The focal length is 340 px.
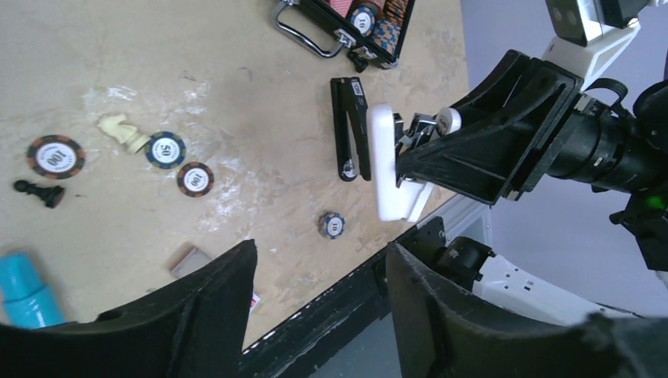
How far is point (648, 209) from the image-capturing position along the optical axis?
0.263m

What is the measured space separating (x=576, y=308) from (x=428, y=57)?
459mm

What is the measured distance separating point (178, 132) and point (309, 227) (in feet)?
0.718

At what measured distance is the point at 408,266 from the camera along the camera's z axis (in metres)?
0.108

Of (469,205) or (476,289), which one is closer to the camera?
(476,289)

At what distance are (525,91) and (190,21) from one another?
332mm

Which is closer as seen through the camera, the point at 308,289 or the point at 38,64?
the point at 38,64

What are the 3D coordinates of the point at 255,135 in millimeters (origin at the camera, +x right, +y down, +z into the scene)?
(-104, -70, 422)

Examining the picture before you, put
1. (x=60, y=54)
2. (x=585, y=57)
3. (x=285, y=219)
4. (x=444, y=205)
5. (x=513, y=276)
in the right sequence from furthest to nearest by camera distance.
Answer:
(x=444, y=205)
(x=513, y=276)
(x=285, y=219)
(x=60, y=54)
(x=585, y=57)

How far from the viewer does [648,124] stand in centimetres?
23.9

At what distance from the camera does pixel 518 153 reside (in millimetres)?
239

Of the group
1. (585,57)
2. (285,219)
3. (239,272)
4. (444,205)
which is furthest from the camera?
(444,205)

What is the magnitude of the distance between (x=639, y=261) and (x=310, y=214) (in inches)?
24.84

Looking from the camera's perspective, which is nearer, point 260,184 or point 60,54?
point 60,54

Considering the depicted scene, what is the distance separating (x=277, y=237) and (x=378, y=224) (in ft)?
0.648

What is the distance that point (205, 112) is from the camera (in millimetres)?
380

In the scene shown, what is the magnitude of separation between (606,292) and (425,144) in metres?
0.705

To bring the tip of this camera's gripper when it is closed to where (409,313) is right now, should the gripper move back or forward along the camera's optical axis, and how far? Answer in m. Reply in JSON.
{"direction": "back", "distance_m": 0.050}

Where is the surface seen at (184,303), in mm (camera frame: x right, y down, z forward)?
(-37, 26, 80)

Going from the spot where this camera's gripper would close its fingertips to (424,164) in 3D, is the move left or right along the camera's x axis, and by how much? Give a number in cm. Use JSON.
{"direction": "right", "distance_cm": 7.3}

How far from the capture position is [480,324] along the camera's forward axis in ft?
0.202

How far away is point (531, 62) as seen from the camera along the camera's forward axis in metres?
0.253

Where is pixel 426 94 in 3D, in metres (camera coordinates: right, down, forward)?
(0.161, -0.179, 0.624)

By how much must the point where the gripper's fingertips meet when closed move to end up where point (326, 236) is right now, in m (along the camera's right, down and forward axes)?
(-0.011, 0.042, 0.356)

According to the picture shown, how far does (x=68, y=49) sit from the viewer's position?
0.976 feet

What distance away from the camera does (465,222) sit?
76.2 centimetres

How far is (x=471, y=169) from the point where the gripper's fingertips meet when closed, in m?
0.159
